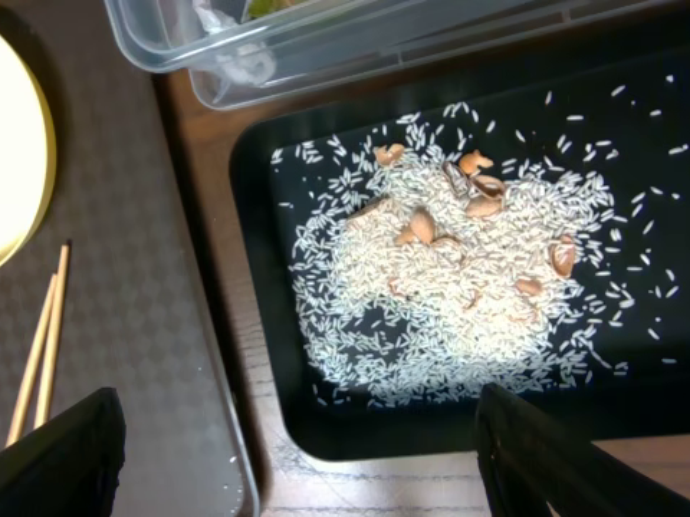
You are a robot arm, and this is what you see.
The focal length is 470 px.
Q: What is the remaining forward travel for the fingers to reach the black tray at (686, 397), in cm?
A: 11.3 centimetres
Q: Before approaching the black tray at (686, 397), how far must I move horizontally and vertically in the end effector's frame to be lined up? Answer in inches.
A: Right by 7.9 inches, down by 3.6 inches
